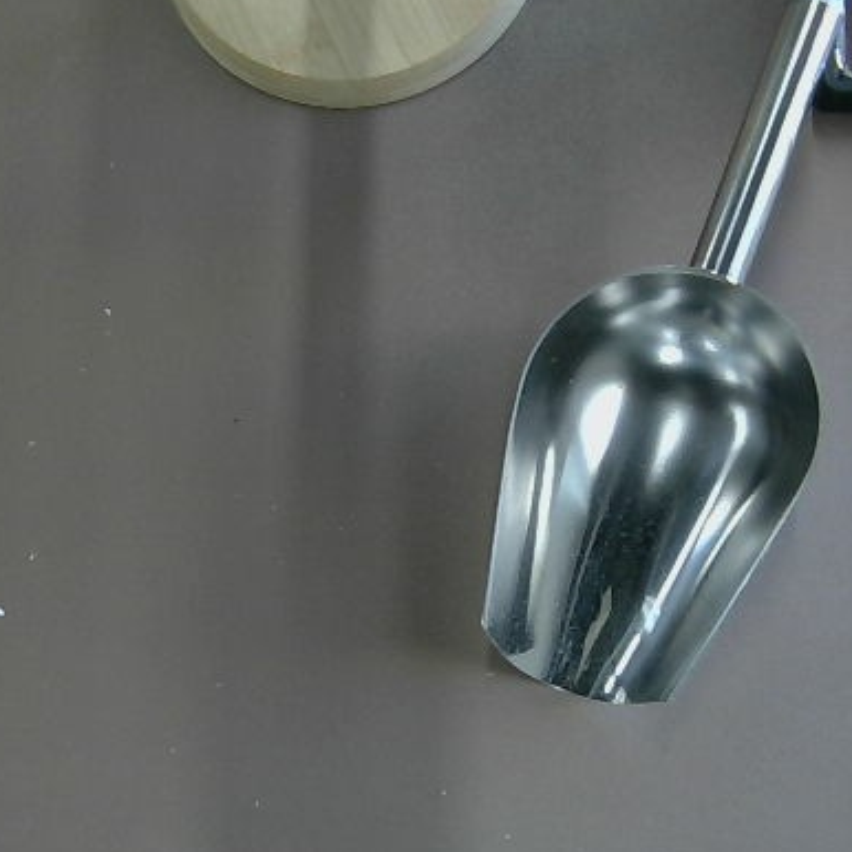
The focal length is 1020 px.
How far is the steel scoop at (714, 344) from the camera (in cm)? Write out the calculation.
Real size ≈ 7.7 cm
Opposite edges: (601, 287), (818, 396)
Size in pixels = √((818 - 601)² + (396 - 287)²) = 243 px
Depth = focal length × real size / size in pixels = 1020 × 7.7 / 243 = 32.3 cm
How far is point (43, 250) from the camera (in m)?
0.392
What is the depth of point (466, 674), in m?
0.366
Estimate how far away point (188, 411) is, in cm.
38.3
